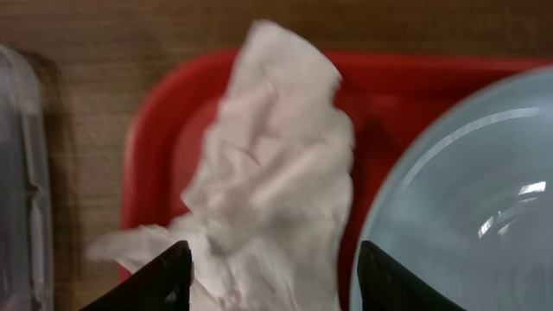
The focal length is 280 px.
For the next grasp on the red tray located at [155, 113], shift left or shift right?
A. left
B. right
A
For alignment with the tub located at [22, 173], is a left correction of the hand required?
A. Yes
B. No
A
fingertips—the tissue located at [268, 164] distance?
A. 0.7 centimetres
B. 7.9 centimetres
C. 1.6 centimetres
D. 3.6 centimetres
D
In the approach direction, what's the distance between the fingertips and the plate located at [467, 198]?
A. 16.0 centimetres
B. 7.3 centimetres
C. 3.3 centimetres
C
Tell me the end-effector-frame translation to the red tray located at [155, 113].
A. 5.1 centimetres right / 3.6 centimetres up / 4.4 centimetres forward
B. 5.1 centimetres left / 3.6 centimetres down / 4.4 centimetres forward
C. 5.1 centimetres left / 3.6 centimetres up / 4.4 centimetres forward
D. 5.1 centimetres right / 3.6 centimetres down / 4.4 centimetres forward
C
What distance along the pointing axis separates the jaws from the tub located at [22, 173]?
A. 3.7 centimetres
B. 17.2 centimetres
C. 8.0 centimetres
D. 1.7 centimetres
A
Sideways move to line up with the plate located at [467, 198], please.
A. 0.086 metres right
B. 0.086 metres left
A
